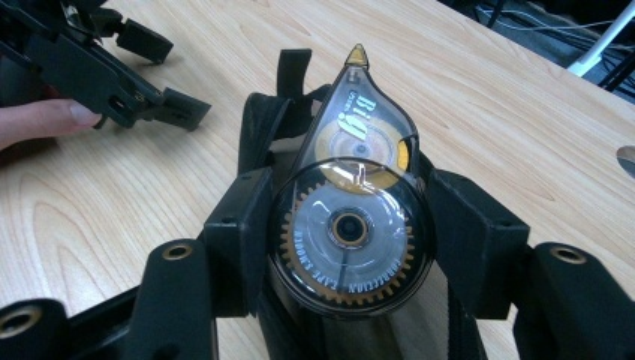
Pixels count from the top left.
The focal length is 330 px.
Question: Tell me if the black pouch at (x=273, y=135) is beyond 320 mm from the camera. True or false?
Answer: False

Question: What distance is the correction tape dispenser at (x=352, y=218) from the camera at? Give it in millimetres.
Answer: Close to 88 mm.

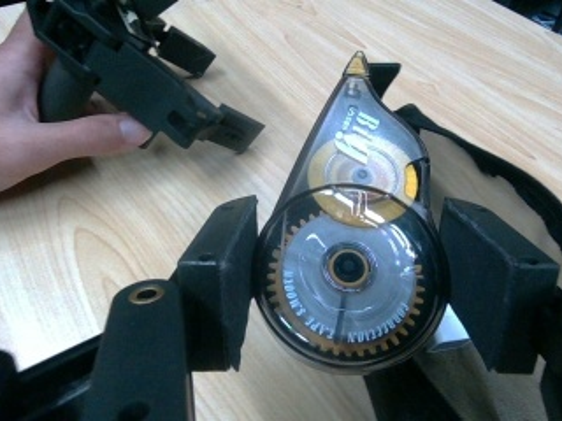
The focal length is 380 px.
Question: Tell me if the correction tape dispenser at (x=352, y=264) is beyond 100 mm from the camera. True or false?
Answer: False

Question: What distance is the table at (x=44, y=264) from the camera at? Give it in millimetres.
Answer: Close to 216 mm.

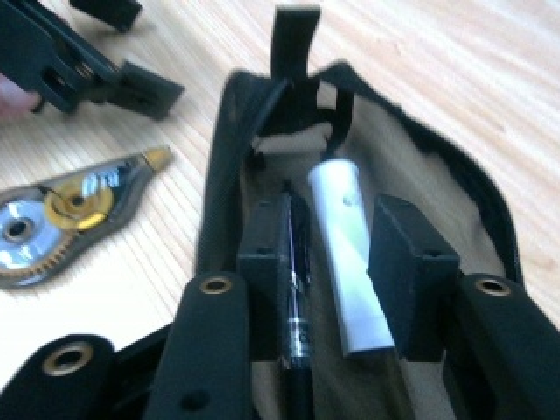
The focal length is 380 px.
Question: Tell me if the white tube at (x=347, y=254) is beyond 68 mm from the camera. True or false?
Answer: True

Question: What distance is the spot at pixel (x=373, y=401) from the camera at? Give it in millimetres.
Answer: Close to 152 mm.

